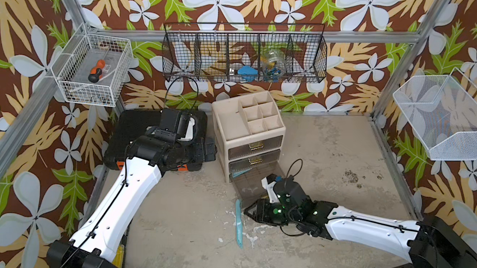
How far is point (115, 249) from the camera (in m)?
0.444
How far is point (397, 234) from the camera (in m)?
0.482
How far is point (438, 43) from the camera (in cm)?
89.5
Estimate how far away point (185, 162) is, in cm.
67.4
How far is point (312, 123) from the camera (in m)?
1.205
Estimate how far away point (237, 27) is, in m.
0.945
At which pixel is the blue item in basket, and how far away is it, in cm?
(247, 72), 96.9 cm
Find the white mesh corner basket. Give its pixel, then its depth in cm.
(453, 118), 82.4 cm
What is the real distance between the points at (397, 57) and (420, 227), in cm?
80.9
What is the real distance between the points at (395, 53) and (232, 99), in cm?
68.0
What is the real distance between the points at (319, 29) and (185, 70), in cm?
54.3
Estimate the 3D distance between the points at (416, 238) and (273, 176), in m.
0.400
